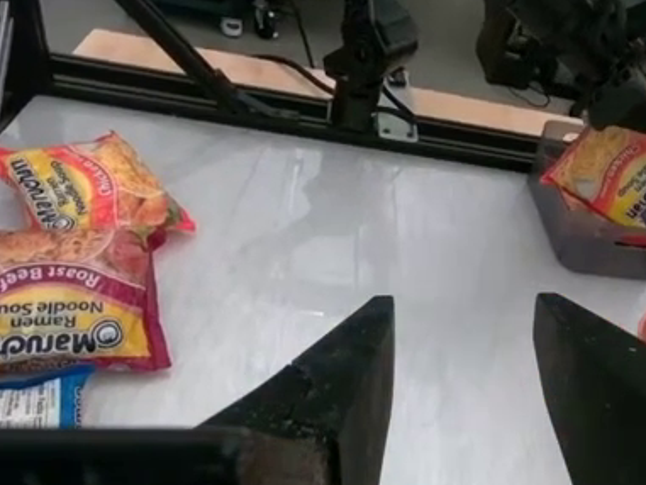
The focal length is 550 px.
The surface at (463, 72) appears at a camera distance of 2798 mm.
Of the surface at (53, 346) and the surface at (616, 128), the one in front from the camera's view is the surface at (53, 346).
Between the surface at (97, 144) and the surface at (631, 468), the one that comes first in depth is the surface at (631, 468).
The surface at (356, 5) has a depth from the camera of 577 mm.
The real-world distance between the surface at (97, 144) and the surface at (356, 5) is approximately 293 mm.
The distance from the camera to the surface at (178, 346) is 440 mm.
A string stretched from the surface at (463, 72) to the surface at (53, 346) would measure 2752 mm.
